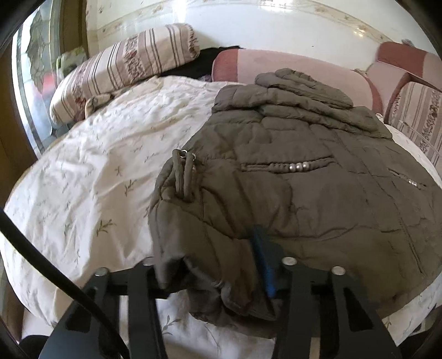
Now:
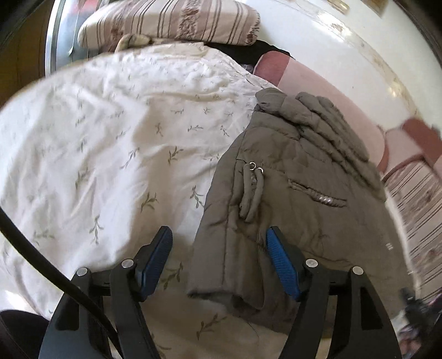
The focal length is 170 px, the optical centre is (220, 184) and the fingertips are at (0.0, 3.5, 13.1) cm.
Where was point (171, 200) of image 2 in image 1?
[128, 222]
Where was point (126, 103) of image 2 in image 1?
[95, 161]
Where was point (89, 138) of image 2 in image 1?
[71, 198]
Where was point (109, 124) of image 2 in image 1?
[84, 182]
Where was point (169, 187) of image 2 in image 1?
[126, 213]
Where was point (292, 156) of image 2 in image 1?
[247, 140]
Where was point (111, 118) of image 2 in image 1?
[85, 177]
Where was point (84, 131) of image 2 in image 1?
[68, 194]
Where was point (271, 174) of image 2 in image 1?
[215, 164]
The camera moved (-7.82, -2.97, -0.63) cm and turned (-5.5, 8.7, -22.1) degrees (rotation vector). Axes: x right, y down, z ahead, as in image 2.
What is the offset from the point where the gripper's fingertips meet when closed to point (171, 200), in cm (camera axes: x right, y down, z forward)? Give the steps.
Same point in image 1: (128, 222)
Lens distortion: too large to triangulate
Depth by eye ≈ 13.9 cm
Right of the camera = (x - centre x) * depth / focal length = (171 - 220) * 13.9 / 170 = -4.0 cm
Down from the camera = (y - centre y) * depth / focal length = (200 - 184) * 13.9 / 170 = 1.3 cm
Offset = (right, down, depth) - fingertips = (-4.0, 1.3, 13.9) - (0.0, 3.5, 13.1) = (-4.0, -2.2, 0.8) cm
Between the fingers? maybe
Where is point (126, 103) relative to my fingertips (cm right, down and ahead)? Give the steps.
Same point in image 1: (95, 161)
Lens distortion: too large to triangulate
Depth by eye ≈ 20.2 cm
Right of the camera ≈ -13.8 cm
Down from the camera ≈ -11.9 cm
Offset = (right, down, depth) - fingertips = (-13.8, -11.9, 20.2) - (0.0, 3.5, 13.1) = (-13.8, -15.4, 7.1) cm
Between the fingers? no
